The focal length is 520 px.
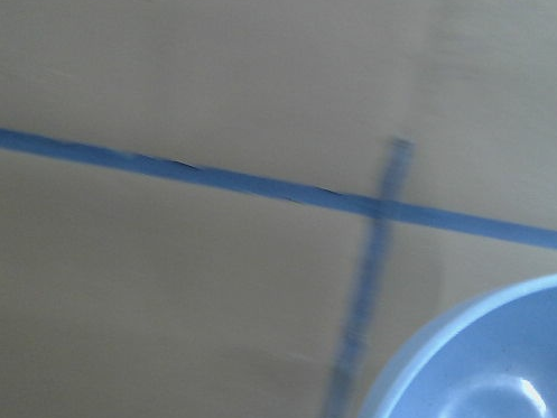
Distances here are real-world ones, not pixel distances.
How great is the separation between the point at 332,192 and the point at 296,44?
0.249 ft

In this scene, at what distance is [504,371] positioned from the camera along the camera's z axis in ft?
0.632

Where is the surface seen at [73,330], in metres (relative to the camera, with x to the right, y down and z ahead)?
(-0.096, 0.057, 0.248)

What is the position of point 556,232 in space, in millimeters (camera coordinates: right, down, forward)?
(143, 12, 262)

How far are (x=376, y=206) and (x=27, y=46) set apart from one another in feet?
0.608

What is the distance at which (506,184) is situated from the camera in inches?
10.33

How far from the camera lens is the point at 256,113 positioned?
259mm

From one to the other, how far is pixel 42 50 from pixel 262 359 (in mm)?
182

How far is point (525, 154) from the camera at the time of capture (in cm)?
26.4

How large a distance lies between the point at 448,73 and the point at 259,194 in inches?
4.53

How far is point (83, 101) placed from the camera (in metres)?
0.256

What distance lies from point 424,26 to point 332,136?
75mm

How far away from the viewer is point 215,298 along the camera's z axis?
0.252 m

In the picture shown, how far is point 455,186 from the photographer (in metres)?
0.261

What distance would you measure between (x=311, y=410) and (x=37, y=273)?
5.71 inches

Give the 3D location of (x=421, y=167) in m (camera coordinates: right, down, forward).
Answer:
(0.072, -0.021, 0.261)

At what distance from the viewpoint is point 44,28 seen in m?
0.258

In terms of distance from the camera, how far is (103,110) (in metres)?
0.256
